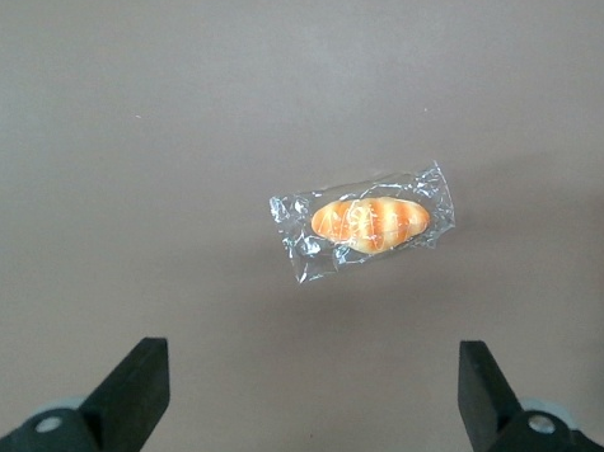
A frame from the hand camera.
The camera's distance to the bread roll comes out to 0.55 m.
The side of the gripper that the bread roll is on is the right.
